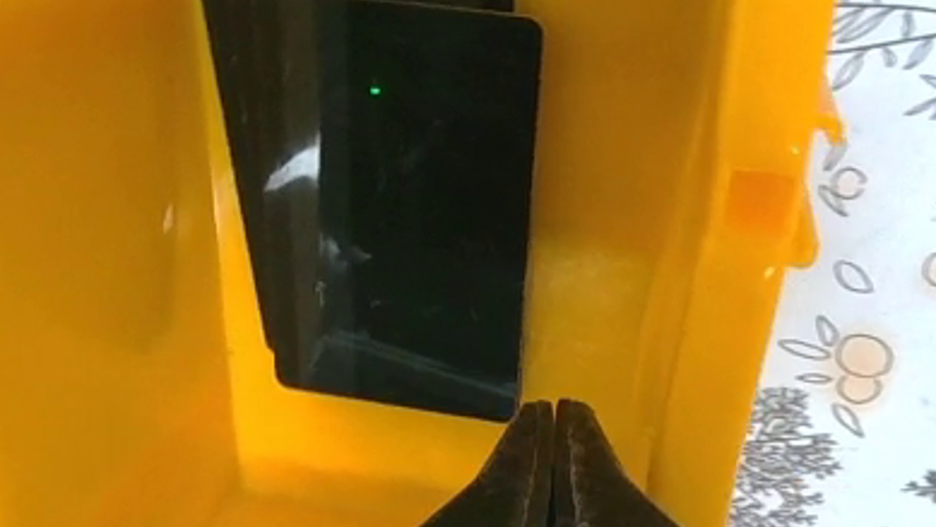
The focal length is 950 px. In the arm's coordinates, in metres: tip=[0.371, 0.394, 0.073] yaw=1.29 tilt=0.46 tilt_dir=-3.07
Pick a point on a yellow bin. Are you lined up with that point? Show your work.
Yellow bin: at (3, 51)
Going straight down, the gripper lands at: (595, 305)
Error right in the image: about -0.077 m
Error up in the image: about 0.057 m
Image right, in the arm's axes = (cos(yaw), sin(yaw)) = (cos(1.29), sin(1.29)) = (0.277, 0.961)
Image up, in the arm's axes = (-sin(yaw), cos(yaw)) = (-0.961, 0.277)
Move = error right * image right + error up * image up = -0.077 * (0.277, 0.961) + 0.057 * (-0.961, 0.277) = (-0.076, -0.058) m
New position = tip + move = (0.371, 0.394) + (-0.076, -0.058) = (0.295, 0.336) m
Distance to move = sqrt((-0.076)^2 + (-0.058)^2) = 0.096 m
Lined up (within 0.02 m)? 0.096 >= 0.02, so no
